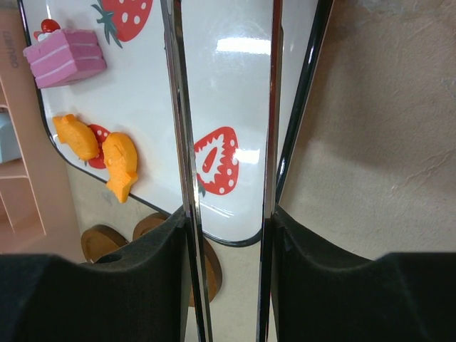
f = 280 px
Q1. In the camera's view, which direction should the gripper travel to reach the pink cake, right or left?
A1. left

Q2. To approach the pink cake from its side facing toward the gripper, should you come in from the left or right, in the camera's view?
A2. right

